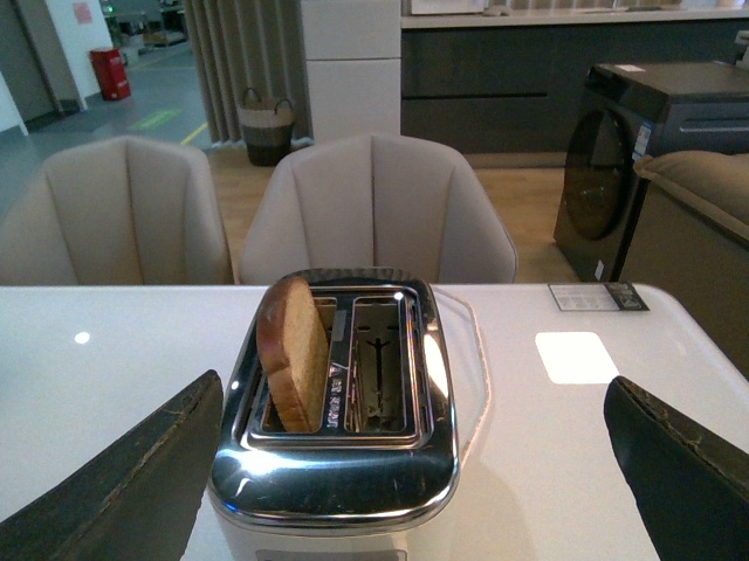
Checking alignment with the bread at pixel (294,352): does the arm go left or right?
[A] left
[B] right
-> A
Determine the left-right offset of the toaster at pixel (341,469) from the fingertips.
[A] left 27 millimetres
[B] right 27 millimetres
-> A
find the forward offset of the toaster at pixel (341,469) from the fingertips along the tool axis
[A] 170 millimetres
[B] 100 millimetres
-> B
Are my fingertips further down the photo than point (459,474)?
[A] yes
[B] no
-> B
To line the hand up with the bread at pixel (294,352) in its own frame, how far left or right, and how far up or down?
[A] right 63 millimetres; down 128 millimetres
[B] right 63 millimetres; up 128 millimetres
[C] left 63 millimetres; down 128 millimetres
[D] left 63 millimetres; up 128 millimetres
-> C
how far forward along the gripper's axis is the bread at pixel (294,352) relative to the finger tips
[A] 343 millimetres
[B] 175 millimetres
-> B
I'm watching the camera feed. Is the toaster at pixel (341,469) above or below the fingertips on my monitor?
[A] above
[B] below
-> B
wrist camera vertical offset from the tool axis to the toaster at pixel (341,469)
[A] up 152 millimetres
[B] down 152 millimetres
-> B
